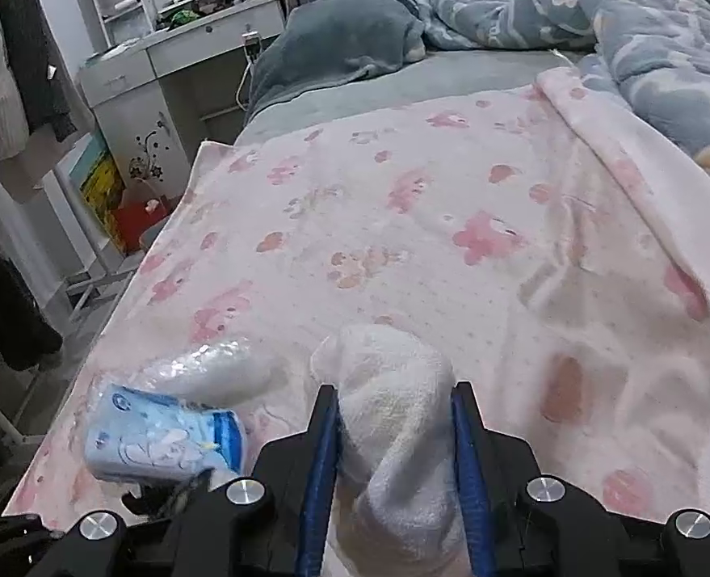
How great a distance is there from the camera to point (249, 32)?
143.0 centimetres

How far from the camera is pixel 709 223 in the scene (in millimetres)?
170

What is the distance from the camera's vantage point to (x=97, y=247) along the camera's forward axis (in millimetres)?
1431

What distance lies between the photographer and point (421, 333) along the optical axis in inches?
10.75

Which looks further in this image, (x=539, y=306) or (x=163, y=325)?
(x=163, y=325)

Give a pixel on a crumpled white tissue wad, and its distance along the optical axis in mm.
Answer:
[396,450], 102 mm

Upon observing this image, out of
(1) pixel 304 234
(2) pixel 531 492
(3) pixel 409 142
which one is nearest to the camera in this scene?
(2) pixel 531 492

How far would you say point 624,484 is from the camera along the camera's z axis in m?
0.16

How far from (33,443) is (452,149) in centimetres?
101.6

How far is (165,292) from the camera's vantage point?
41.0 cm

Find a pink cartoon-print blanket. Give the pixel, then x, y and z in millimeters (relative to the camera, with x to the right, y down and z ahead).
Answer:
[476, 225], at (87, -45, 347)

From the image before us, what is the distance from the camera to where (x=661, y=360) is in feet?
0.62

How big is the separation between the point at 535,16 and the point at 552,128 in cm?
46.8

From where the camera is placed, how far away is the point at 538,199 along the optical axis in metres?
0.35

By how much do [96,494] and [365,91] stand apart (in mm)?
740

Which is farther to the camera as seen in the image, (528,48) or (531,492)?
(528,48)

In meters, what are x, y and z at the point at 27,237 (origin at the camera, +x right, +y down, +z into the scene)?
(-1.006, -0.143, 1.275)

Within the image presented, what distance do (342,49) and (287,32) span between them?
17.4cm

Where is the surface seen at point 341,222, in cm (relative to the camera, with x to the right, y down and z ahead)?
(-1.2, -5.5, 41.2)
